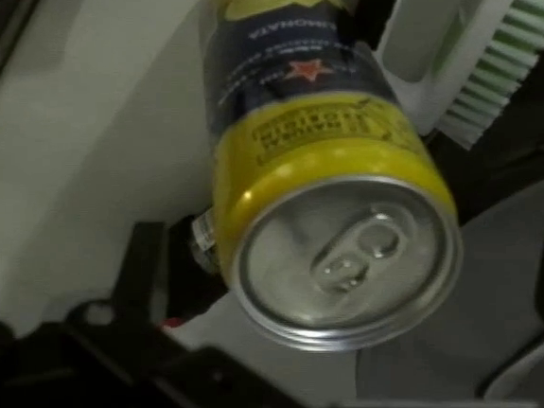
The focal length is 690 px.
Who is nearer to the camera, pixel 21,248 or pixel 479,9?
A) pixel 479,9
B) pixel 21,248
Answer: A)
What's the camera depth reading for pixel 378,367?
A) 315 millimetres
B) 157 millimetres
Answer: A)
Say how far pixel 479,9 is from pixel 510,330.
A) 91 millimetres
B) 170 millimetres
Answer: B)
